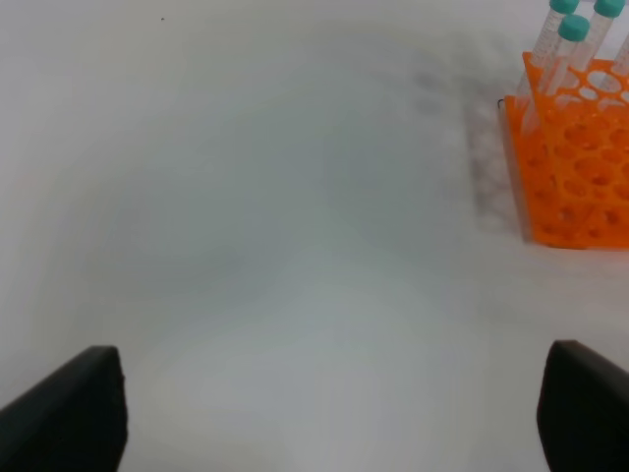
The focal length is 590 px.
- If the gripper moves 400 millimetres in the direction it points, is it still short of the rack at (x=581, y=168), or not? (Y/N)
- N
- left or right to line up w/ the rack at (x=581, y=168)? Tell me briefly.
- Aligning the TCP with the rack at (x=581, y=168) requires a shift to the right.
